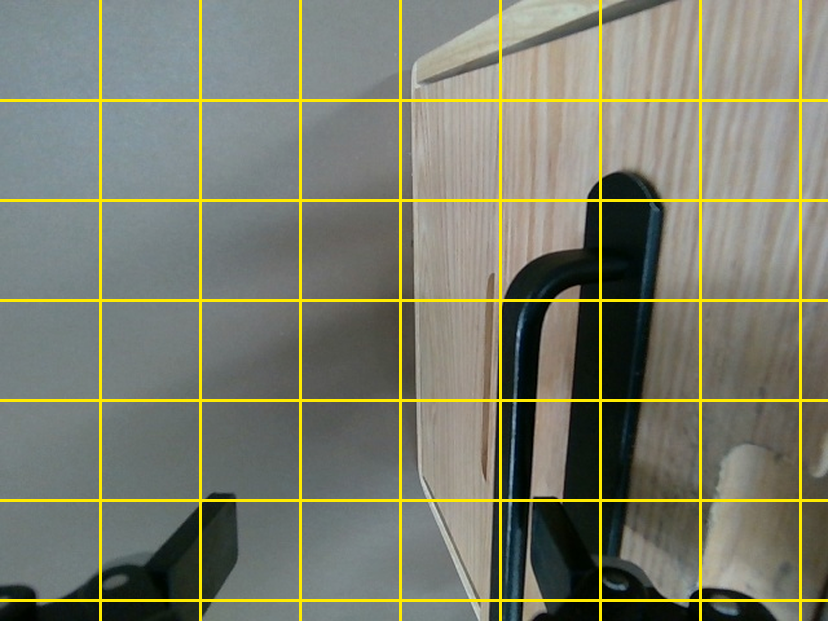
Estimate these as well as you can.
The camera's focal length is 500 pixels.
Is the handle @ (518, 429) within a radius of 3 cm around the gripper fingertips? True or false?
False
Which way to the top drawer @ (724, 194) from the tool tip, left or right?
Right for the top drawer @ (724, 194).
